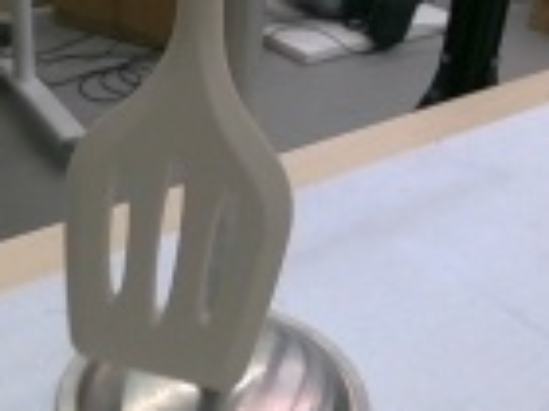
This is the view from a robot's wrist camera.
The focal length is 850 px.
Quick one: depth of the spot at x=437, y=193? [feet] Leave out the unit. 2.0
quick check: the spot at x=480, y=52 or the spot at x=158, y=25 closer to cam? spot at x=480, y=52
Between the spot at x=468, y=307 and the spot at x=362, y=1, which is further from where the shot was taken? spot at x=362, y=1
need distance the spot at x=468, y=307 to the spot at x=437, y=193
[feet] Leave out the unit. 0.4
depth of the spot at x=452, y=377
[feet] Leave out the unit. 1.5
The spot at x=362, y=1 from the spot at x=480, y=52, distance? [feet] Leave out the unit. 3.5
